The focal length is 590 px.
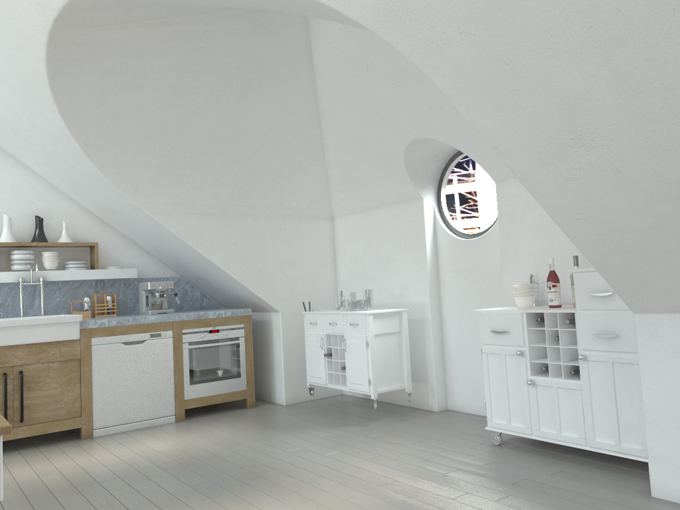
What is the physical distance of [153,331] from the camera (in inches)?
207

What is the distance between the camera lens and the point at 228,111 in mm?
4737

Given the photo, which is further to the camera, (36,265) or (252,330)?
(252,330)

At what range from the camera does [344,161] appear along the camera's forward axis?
5.45 meters

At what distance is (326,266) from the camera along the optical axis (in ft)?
20.5

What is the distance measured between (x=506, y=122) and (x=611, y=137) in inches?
15.2

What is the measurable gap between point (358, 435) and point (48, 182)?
383cm

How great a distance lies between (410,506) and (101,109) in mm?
3375

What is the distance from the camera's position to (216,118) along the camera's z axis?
4.76 metres

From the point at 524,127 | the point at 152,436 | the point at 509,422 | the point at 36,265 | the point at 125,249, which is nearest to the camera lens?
the point at 524,127

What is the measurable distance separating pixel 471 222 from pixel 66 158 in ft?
126

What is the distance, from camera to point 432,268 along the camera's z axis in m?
5.25

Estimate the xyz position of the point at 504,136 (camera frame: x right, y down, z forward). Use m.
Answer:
(0.66, -0.41, 2.37)

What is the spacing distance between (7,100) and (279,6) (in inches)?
101

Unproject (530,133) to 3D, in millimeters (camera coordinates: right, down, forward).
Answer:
(743, -403, 2290)

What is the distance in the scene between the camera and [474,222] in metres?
41.4

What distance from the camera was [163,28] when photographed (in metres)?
3.72

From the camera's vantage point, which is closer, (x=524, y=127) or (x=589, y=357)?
(x=524, y=127)

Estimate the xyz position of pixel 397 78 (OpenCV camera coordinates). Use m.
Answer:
(0.42, -1.16, 4.31)

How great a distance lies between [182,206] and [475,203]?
124 feet

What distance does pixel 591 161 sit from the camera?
2.27 meters

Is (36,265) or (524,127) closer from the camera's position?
(524,127)

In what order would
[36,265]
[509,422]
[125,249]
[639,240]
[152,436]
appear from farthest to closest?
[125,249], [36,265], [152,436], [509,422], [639,240]
